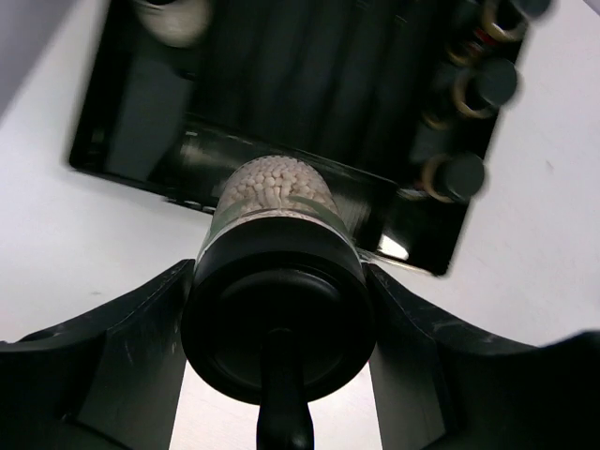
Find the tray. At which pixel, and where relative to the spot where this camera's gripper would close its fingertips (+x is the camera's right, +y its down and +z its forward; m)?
(281,84), offset (-0.006, -0.161, 0.219)

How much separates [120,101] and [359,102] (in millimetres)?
239

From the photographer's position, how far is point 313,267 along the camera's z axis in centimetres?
10.7

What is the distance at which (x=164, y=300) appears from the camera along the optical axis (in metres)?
0.107

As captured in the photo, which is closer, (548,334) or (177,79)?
(177,79)

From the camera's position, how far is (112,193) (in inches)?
14.46

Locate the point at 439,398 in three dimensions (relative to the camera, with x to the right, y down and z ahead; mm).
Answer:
(27, 31, 66)

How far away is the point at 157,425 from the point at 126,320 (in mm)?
38

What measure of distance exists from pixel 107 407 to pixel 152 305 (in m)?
0.028

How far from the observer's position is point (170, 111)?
36.5 cm

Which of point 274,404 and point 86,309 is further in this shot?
point 86,309

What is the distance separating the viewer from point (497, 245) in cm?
43.3

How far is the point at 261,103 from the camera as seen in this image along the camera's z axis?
36.9 centimetres

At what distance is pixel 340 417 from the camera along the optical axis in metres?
0.428

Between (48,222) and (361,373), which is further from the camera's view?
(361,373)

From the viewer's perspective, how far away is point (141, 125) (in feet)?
1.189

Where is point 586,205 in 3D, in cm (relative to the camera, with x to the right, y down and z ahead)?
(35.8, -2.8, 44.4)

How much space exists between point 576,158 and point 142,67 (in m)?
0.496
